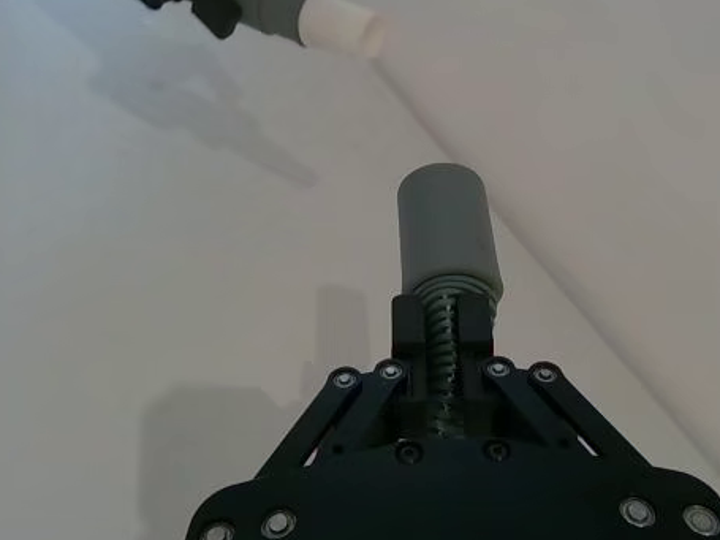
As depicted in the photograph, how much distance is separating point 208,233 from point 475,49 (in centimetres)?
27.6

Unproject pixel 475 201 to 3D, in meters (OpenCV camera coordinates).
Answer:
(0.034, -0.020, 0.180)

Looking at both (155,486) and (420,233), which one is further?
(155,486)

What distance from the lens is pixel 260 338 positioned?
0.994ft

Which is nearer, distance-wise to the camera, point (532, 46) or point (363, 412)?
point (363, 412)

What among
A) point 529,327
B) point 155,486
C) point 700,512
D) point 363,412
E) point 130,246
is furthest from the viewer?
point 529,327

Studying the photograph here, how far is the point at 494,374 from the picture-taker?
147mm

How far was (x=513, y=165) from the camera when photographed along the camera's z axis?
485 mm

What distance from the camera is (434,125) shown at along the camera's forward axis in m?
0.495

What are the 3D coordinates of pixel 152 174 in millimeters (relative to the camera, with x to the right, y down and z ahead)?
(-111, -51, 342)

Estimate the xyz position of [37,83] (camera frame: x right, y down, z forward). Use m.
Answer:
(-0.177, -0.103, 0.353)

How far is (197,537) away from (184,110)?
0.321 m

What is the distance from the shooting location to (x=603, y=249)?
44.2cm

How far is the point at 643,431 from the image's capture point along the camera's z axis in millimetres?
364

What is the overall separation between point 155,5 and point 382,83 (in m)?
0.280

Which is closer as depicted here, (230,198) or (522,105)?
(230,198)

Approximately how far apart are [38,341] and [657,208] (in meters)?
0.369

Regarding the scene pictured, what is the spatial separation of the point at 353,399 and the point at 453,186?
7.0 centimetres

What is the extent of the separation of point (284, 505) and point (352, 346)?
0.688 feet

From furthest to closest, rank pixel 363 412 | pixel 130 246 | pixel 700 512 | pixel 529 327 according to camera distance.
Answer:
pixel 529 327 → pixel 130 246 → pixel 363 412 → pixel 700 512

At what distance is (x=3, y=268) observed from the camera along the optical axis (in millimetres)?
280

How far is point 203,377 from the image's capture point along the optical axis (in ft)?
0.920

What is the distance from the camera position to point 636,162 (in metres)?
0.407
